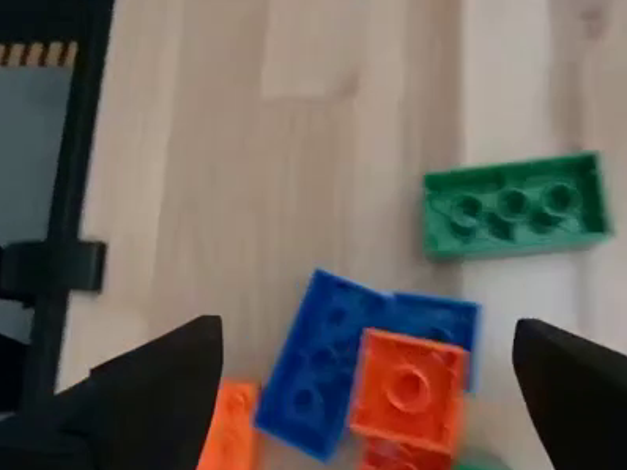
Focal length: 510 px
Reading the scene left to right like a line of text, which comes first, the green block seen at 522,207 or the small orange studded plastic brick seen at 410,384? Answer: the small orange studded plastic brick
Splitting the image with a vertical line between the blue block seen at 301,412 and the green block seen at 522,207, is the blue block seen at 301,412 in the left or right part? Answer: left
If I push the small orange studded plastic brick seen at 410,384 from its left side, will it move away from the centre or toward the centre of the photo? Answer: away from the centre
